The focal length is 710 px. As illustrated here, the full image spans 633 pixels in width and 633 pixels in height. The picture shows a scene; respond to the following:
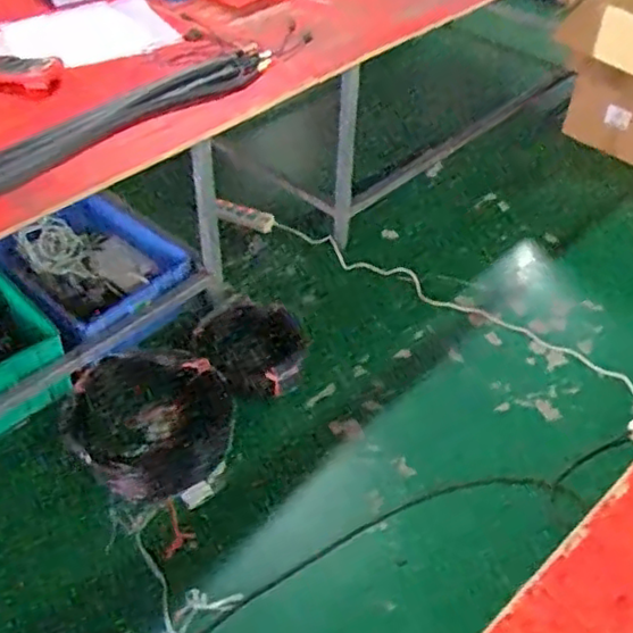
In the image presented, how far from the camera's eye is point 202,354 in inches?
78.06

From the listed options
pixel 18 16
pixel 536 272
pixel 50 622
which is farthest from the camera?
pixel 536 272

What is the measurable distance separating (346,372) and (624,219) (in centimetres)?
131.9

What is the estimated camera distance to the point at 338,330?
2138 mm

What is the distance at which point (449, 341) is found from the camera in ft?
6.95

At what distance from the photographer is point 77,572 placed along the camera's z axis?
5.221 ft

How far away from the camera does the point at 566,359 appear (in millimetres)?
2060

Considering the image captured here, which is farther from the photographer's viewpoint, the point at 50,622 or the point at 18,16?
the point at 18,16

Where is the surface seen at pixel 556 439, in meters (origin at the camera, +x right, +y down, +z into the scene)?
(0.624, 0.317, 1.880)

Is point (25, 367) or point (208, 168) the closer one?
point (25, 367)

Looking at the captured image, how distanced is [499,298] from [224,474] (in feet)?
3.79

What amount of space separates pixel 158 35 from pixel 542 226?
4.984 feet

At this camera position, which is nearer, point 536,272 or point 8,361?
point 8,361

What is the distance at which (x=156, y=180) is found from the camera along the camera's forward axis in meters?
2.19

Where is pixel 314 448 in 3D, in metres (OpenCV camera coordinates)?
(-0.006, 0.339, 1.853)

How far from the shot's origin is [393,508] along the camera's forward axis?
1.71 meters

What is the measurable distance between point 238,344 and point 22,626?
0.86m

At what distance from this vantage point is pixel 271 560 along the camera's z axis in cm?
162.1

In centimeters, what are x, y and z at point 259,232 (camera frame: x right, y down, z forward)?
(-20.0, -29.7, 247.5)

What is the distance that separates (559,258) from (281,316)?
3.676ft

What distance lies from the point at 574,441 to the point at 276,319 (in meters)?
0.88

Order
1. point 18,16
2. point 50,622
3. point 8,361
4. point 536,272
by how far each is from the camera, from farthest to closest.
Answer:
point 536,272 → point 18,16 → point 8,361 → point 50,622

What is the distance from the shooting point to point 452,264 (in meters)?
2.45
